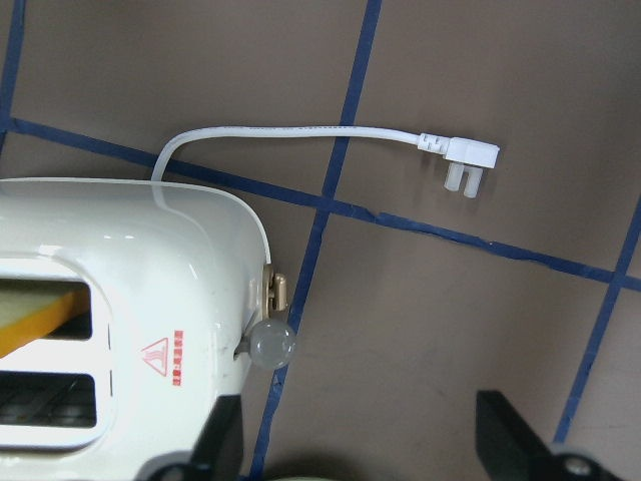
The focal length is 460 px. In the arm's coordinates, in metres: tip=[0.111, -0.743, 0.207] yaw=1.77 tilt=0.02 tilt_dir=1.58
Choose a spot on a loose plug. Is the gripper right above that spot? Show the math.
Loose plug: at (465, 160)
Where the gripper would land: (335, 291)
Offset right in the picture ~ 0.089 m
Offset up in the picture ~ 0.096 m
Picture right, in the arm's axes = (cos(yaw), sin(yaw)) = (cos(1.77), sin(1.77)) = (-0.198, 0.980)
Picture up, in the arm's axes = (-sin(yaw), cos(yaw)) = (-0.980, -0.198)
Move = offset right * picture right + offset up * picture up = 0.089 * (-0.198, 0.980) + 0.096 * (-0.980, -0.198) = (-0.112, 0.068) m
Goal = tip + move = (0.111, -0.743) + (-0.112, 0.068) = (-0.001, -0.675) m
Distance to move = sqrt((-0.112)**2 + 0.068**2) = 0.131 m
Lined up (within 0.02 m)? 0.131 >= 0.02, so no
